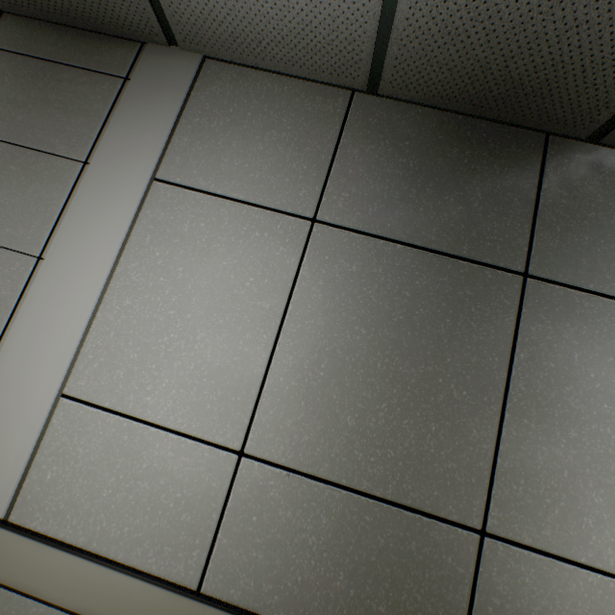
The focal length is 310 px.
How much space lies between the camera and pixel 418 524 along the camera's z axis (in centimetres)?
111

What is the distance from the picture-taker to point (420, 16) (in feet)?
3.63

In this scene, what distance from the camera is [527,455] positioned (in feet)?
3.77

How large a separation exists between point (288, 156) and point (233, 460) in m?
1.33

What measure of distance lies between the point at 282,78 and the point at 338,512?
1931mm

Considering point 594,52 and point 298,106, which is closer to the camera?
point 594,52

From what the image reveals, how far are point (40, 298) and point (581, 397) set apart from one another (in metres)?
2.21

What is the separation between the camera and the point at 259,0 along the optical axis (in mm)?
1207

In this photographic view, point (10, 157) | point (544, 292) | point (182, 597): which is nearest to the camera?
point (182, 597)

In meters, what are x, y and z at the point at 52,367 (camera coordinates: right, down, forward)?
(-1.02, 0.24, 1.23)

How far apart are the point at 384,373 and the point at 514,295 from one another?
0.63m

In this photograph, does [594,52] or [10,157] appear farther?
[10,157]

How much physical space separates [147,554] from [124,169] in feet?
5.16

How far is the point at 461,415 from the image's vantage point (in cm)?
118

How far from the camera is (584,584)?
106 cm

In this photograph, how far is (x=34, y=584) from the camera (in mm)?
1063

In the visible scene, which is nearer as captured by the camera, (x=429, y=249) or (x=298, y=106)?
(x=429, y=249)

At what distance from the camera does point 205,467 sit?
117 centimetres

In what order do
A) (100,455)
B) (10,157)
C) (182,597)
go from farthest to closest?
(10,157) > (100,455) > (182,597)

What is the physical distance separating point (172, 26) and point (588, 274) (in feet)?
7.01

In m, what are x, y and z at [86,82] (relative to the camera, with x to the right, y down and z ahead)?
(-1.10, -1.12, 1.53)

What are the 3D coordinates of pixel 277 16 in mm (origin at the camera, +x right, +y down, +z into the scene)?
(-123, -1178, 1246)

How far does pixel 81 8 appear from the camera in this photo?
4.79 feet
